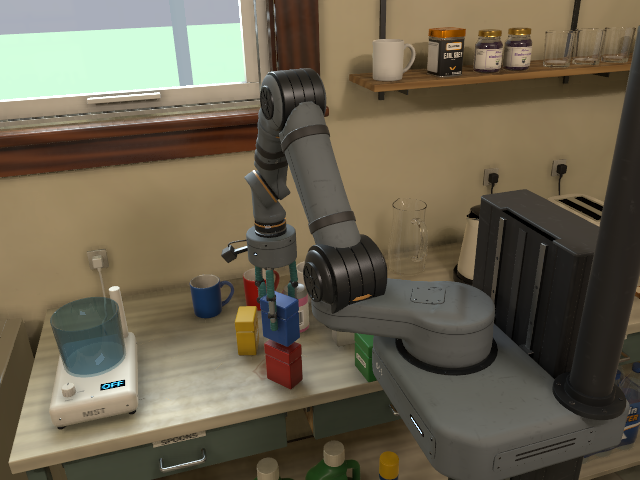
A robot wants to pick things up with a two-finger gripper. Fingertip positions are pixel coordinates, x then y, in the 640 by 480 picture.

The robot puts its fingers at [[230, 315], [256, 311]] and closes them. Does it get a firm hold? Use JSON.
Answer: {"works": false, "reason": "off_balance"}

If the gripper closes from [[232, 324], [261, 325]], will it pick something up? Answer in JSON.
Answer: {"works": true}

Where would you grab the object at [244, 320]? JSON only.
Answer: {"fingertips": [[233, 324], [261, 324]]}

